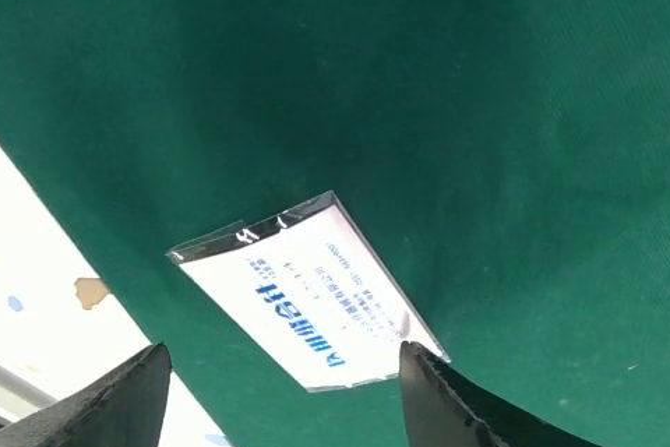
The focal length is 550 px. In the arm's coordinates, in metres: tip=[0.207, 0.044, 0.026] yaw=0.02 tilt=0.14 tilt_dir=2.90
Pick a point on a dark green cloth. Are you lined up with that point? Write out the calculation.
Dark green cloth: pixel (518, 98)
Spot straight below the gripper: (292, 313)
Offset right in the image ≈ 0.043 m
Offset up in the image ≈ 0.072 m
Image right, in the arm's axes = (cos(yaw), sin(yaw)) = (cos(0.02), sin(0.02)) = (1.000, 0.020)
Image up, in the arm's axes = (-sin(yaw), cos(yaw)) = (-0.020, 1.000)
Move = offset right × image right + offset up × image up = 0.043 × (1.000, 0.020) + 0.072 × (-0.020, 1.000) = (0.042, 0.073) m
New position = tip + move = (0.207, 0.044) + (0.042, 0.073) = (0.249, 0.117) m
Distance to move = √(0.042² + 0.073²) = 0.084 m
Lined up (within 0.02 m)? 0.084 ≥ 0.02, so no
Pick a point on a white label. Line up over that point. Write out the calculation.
White label: pixel (307, 289)
Spot straight below the gripper: (292, 313)
Offset right in the image ≈ 0.004 m
Offset up in the image ≈ 0.011 m
Image right, in the arm's axes = (cos(yaw), sin(yaw)) = (cos(0.02), sin(0.02)) = (1.000, 0.020)
Image up, in the arm's axes = (-sin(yaw), cos(yaw)) = (-0.020, 1.000)
Move = offset right × image right + offset up × image up = 0.004 × (1.000, 0.020) + 0.011 × (-0.020, 1.000) = (0.004, 0.011) m
New position = tip + move = (0.207, 0.044) + (0.004, 0.011) = (0.211, 0.055) m
Distance to move = √(0.004² + 0.011²) = 0.012 m
Lined up already (within 0.02 m)? 0.012 < 0.02, so yes
